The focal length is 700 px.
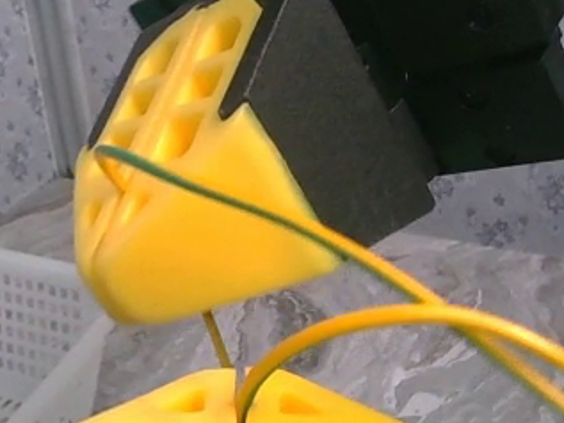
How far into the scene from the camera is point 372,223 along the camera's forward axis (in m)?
0.132

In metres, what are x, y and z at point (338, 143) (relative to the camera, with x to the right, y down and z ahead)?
(0.010, -0.013, 0.127)

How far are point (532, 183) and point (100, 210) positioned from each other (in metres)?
0.663

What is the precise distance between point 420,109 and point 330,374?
1.381ft

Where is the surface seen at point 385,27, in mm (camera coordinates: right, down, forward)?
(22, -39, 148)

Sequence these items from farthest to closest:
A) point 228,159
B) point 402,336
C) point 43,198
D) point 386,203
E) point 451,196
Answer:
point 43,198, point 451,196, point 402,336, point 386,203, point 228,159

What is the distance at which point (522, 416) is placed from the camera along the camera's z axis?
50.9cm

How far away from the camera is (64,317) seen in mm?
503

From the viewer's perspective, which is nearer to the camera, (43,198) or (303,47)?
(303,47)

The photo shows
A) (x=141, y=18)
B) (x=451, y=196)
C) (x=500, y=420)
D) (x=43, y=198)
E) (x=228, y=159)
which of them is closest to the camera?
(x=228, y=159)

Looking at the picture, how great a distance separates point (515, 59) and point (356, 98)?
3.5 cm

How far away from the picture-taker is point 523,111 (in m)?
0.145

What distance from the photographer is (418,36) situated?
0.147m

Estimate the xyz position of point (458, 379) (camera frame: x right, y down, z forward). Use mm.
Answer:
(130, 124, 541)

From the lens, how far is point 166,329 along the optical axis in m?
0.603

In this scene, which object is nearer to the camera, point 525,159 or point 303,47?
point 303,47

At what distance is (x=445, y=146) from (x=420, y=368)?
0.423 metres

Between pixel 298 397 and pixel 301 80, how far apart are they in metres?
0.058

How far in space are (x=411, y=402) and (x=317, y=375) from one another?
0.072 m

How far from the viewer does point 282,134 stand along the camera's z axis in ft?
0.385

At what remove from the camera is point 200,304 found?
12.2cm

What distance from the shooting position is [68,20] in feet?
2.704

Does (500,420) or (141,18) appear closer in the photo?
(141,18)
